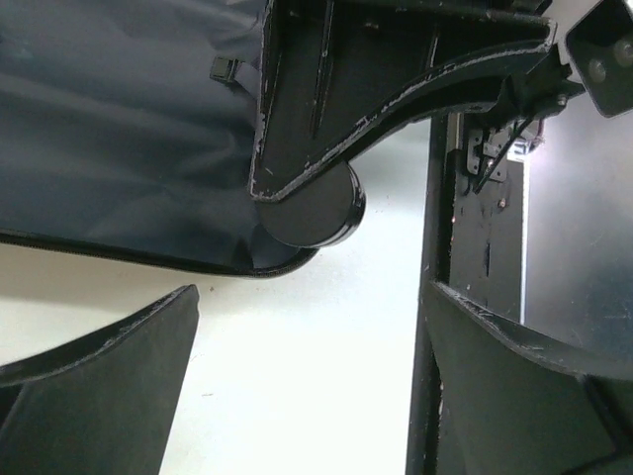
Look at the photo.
- the jar along-axis offset from fingertips (cm): 3.5
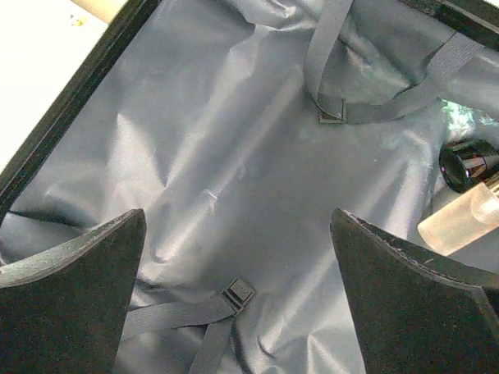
- the dark-capped bottle at (466, 162) along-axis offset from fingertips (cm): 11.1
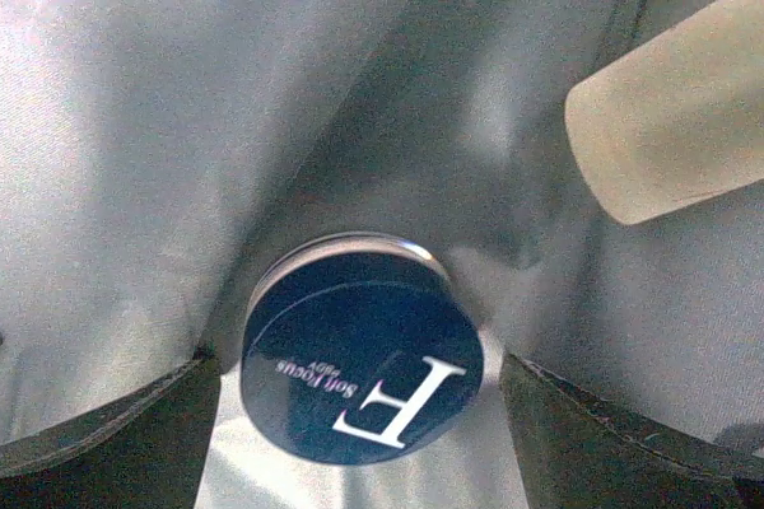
- the frosted bottle along-axis offset from fingertips (cm): 1.3
